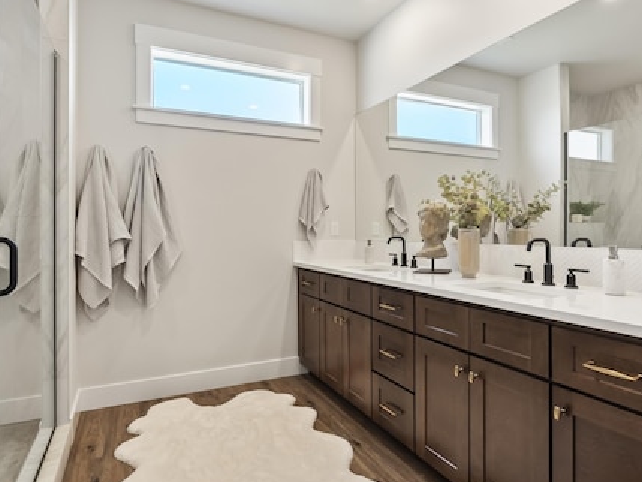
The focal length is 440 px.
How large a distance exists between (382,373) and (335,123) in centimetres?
210

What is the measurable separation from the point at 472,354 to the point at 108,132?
2533 millimetres

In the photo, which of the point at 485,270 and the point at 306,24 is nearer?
the point at 485,270

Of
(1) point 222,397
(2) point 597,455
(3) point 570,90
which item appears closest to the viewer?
(2) point 597,455

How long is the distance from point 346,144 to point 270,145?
67 cm

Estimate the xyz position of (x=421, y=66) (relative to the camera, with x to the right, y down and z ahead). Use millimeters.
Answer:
(660, -1141, 2866)

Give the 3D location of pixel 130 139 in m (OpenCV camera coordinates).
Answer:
(-1.24, -0.66, 2.89)

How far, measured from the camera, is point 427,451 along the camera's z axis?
1.89 m

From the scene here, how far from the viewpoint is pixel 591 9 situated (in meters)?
1.86

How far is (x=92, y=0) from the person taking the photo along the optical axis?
9.26ft

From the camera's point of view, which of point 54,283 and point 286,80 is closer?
point 54,283

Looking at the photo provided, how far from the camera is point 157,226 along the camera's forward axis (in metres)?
2.83

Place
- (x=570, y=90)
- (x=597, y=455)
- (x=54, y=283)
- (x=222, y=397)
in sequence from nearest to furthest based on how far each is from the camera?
1. (x=597, y=455)
2. (x=570, y=90)
3. (x=54, y=283)
4. (x=222, y=397)

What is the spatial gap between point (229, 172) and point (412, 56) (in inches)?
58.9

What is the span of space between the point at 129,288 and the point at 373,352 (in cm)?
165

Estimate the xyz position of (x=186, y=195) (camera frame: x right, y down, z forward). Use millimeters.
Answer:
(-925, -312, 3028)

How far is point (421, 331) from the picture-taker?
6.36 feet

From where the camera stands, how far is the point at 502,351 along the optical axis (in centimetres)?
152

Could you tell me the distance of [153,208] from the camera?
2822mm

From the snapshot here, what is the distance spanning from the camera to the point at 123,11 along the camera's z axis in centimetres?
290

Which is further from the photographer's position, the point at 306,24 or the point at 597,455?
the point at 306,24

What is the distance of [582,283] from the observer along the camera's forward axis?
1916 mm

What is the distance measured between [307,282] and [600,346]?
218 cm
